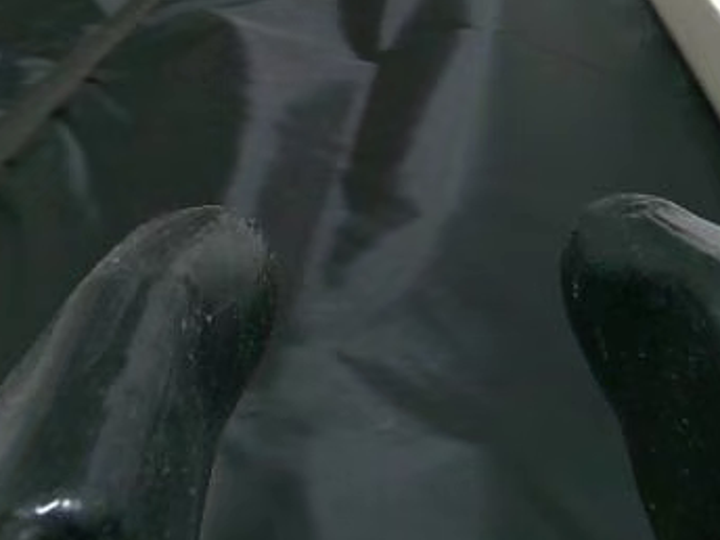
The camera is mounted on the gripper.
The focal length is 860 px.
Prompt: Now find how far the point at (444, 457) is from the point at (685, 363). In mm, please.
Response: 122

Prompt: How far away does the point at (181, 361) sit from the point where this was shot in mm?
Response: 69

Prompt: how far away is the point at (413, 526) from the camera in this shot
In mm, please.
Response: 177

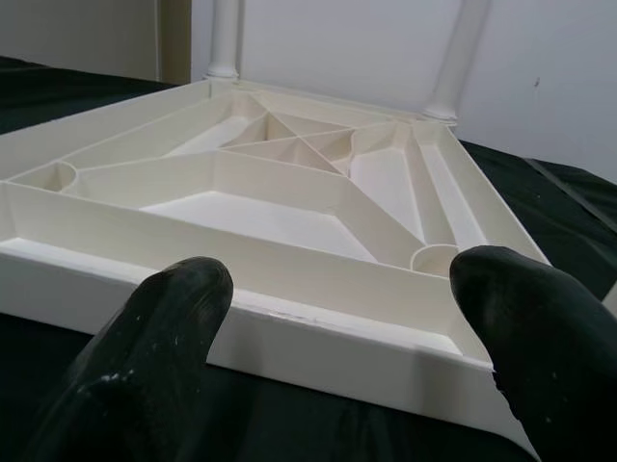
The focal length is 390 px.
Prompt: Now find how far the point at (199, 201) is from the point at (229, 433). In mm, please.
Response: 160

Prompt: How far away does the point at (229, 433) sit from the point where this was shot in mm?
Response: 131

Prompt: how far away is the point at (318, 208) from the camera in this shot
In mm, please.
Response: 274

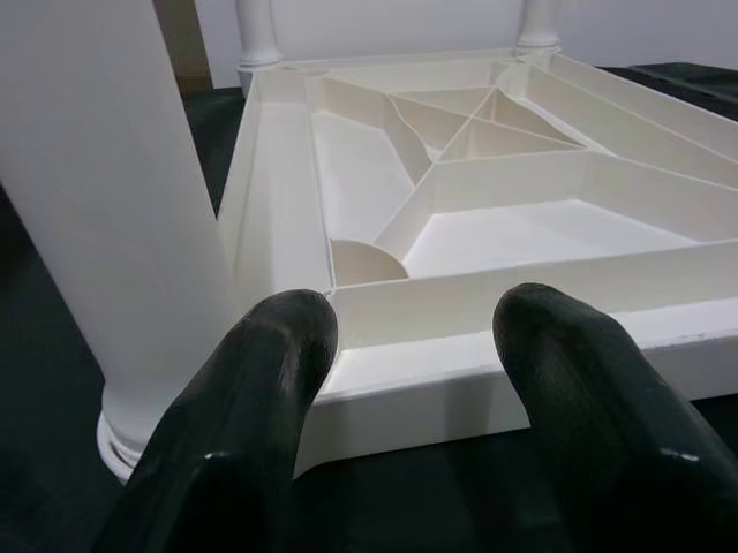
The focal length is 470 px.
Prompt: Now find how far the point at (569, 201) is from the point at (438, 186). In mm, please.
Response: 77

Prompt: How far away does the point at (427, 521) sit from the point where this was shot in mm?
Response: 134

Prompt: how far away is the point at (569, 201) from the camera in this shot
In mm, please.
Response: 263

